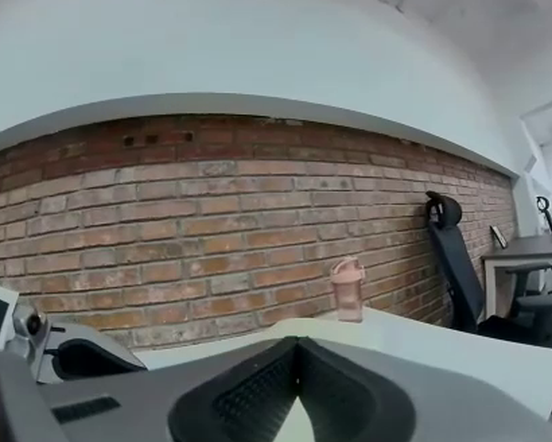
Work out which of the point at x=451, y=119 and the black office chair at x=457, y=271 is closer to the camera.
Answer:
The black office chair at x=457, y=271.
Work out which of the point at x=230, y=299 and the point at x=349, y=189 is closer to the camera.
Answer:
The point at x=230, y=299.
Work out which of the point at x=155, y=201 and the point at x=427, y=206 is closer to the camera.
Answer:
The point at x=155, y=201.
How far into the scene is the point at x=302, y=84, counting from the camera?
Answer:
23.7 in.
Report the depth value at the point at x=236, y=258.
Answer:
23.1 in.
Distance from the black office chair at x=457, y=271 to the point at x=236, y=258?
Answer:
31.6 in.
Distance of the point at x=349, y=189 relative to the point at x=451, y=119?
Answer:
35.9 in.
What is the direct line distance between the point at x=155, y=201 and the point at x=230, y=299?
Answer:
14.2 in.
